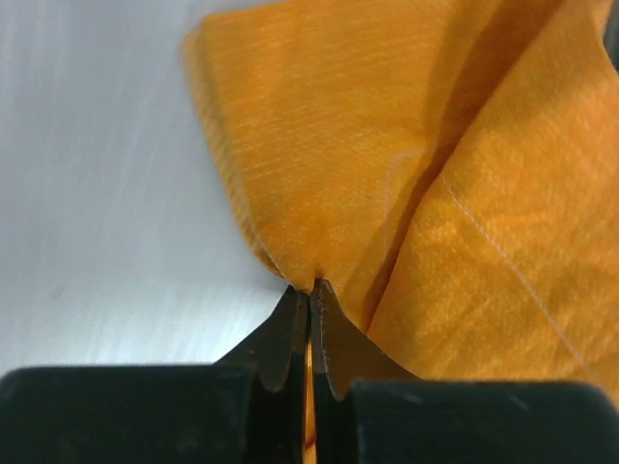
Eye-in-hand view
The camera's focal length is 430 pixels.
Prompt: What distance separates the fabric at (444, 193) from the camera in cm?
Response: About 14.5 centimetres.

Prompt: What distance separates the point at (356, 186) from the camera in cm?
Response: About 13.7 centimetres.

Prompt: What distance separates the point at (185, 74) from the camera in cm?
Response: About 11.0 centimetres.

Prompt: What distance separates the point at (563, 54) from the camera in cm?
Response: About 13.5 centimetres.

